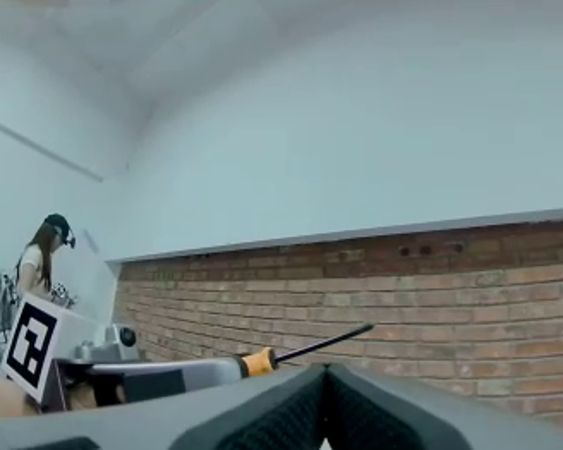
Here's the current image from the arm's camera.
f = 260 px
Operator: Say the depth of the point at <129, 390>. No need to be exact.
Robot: Approximately 0.14 metres
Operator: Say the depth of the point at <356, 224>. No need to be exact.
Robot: Approximately 0.86 metres
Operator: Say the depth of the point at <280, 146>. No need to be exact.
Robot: Approximately 1.23 metres
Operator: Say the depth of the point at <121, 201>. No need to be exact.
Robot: Approximately 2.23 metres
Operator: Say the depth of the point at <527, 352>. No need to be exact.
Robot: Approximately 0.51 metres
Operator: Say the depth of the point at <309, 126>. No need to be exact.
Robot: Approximately 1.17 metres
